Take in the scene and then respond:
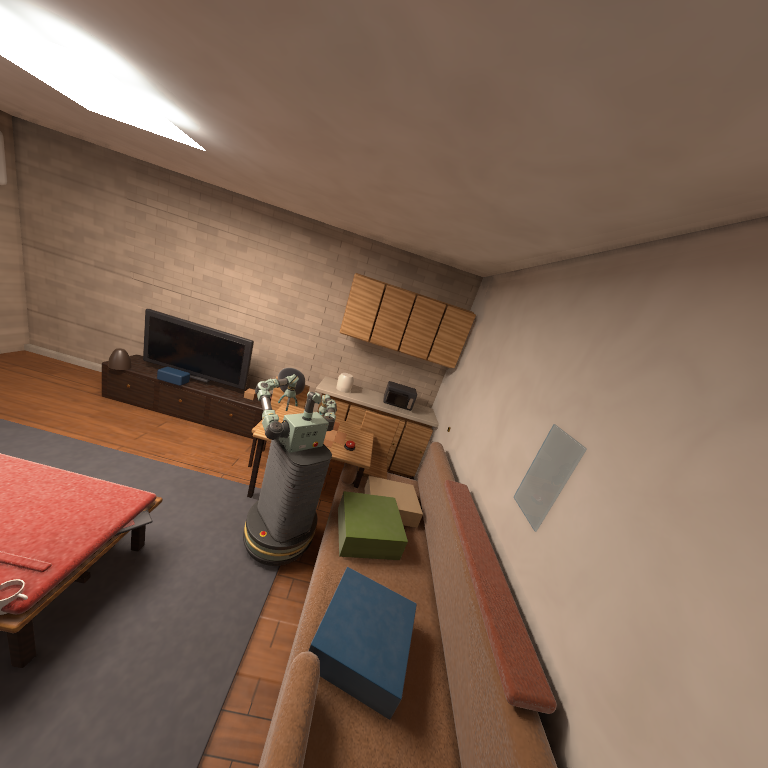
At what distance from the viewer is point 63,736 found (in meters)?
1.161

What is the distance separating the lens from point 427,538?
213.1cm

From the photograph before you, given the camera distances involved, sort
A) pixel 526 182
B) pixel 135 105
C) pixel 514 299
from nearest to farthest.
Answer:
1. pixel 526 182
2. pixel 135 105
3. pixel 514 299

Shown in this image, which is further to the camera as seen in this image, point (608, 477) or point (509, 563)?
point (509, 563)

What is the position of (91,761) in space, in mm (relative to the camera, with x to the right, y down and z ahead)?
(-1197, 1545, 1129)

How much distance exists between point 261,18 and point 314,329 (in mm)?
2951

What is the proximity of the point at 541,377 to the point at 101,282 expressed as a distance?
5032 mm

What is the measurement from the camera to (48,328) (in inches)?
144.68

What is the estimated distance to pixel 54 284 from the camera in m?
3.504

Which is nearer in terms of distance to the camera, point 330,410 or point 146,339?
point 330,410

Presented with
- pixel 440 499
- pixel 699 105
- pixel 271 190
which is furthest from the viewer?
pixel 271 190

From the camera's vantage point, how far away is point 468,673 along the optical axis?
122.5 centimetres

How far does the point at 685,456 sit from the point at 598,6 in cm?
111.2

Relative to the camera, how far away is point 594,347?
134.1 centimetres

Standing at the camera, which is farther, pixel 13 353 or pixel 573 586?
pixel 13 353

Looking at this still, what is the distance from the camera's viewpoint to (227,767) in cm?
122.5

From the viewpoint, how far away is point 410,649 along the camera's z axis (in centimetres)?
147.1

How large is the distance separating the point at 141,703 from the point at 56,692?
1.201 feet

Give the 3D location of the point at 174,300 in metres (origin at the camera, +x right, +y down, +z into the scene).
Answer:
(-2.684, -1.070, 3.533)

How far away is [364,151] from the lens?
4.100 feet

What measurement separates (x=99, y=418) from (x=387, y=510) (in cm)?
325.1

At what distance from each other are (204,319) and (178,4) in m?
3.342

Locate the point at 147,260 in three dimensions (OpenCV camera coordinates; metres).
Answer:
(-2.913, -1.521, 3.397)
